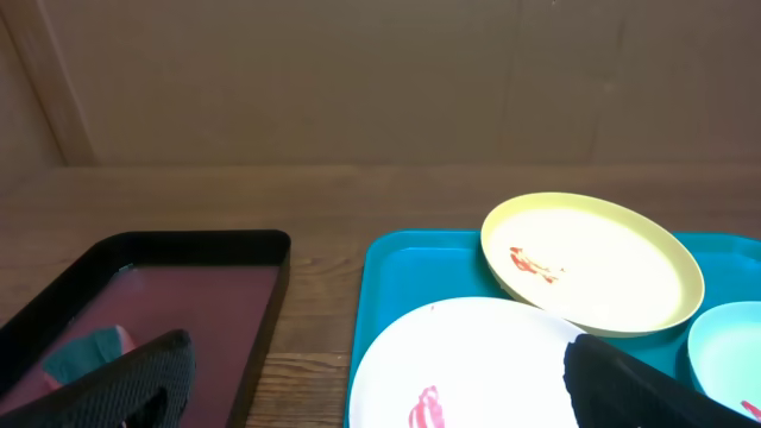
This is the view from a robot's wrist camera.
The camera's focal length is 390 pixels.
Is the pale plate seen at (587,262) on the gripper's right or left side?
Should be right.
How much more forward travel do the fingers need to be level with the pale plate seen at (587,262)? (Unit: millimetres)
245 mm from the fingertips.
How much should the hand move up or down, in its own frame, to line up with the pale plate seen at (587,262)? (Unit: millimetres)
It's 133 mm down in the gripper's frame.
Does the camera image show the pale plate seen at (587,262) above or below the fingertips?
In the camera image, the pale plate seen at (587,262) is above the fingertips.
